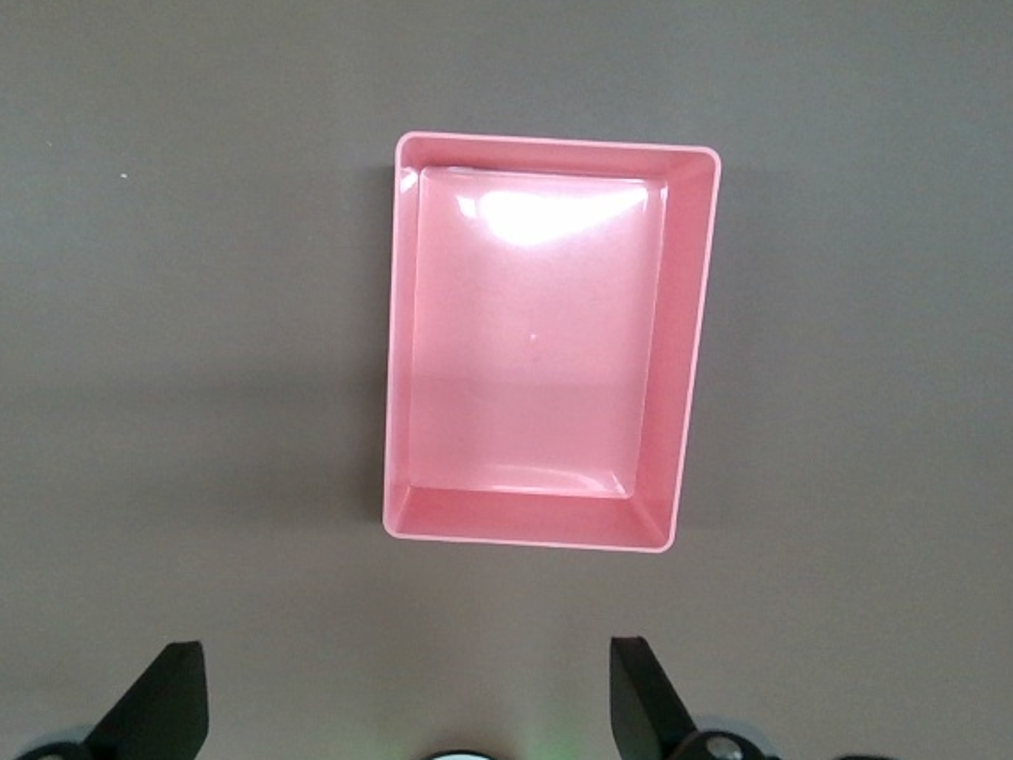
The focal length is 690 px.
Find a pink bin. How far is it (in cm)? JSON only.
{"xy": [553, 257], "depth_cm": 61.7}
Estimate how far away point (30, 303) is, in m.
0.637
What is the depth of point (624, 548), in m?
0.569
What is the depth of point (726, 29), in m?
0.575
